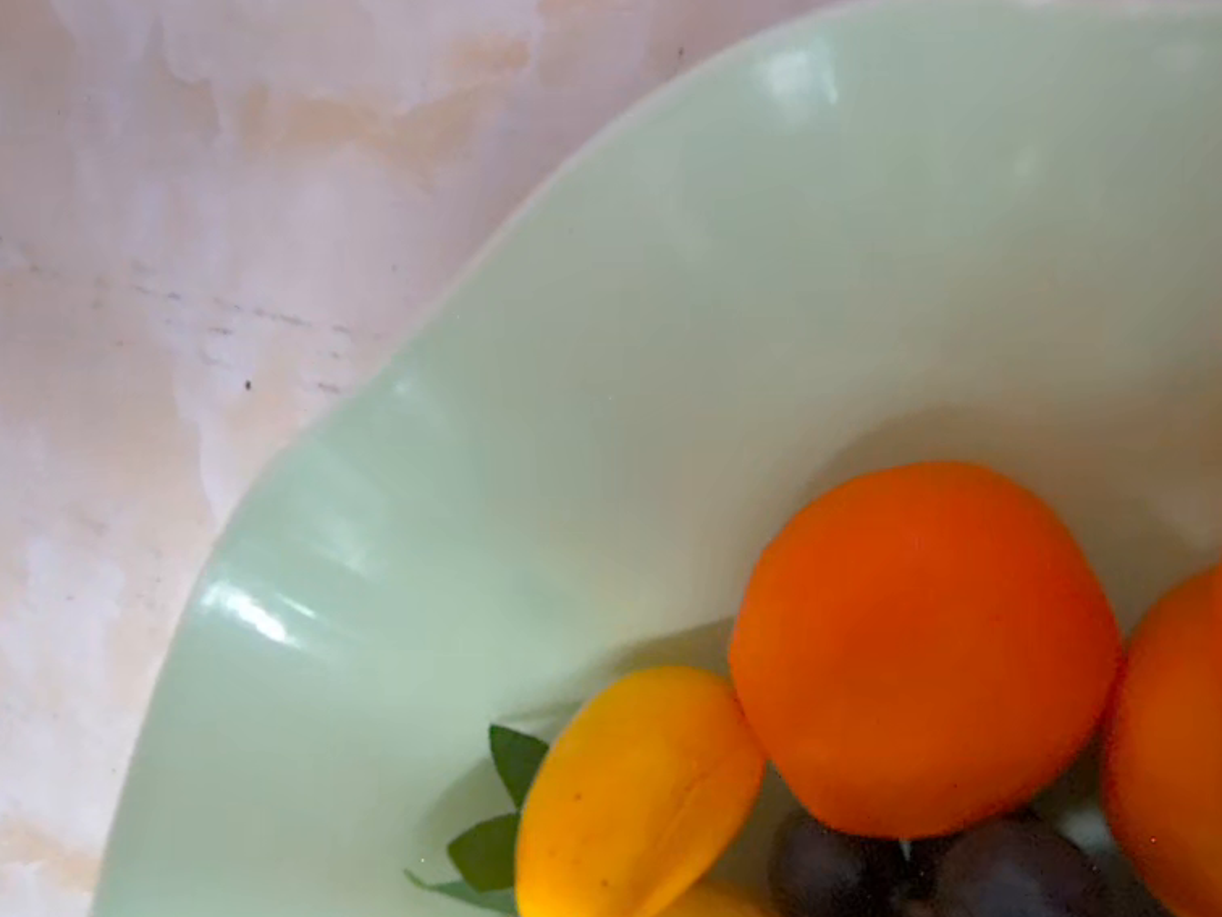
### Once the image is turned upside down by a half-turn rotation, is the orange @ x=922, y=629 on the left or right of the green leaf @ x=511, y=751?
left

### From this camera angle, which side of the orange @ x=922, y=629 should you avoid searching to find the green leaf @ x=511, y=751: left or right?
right

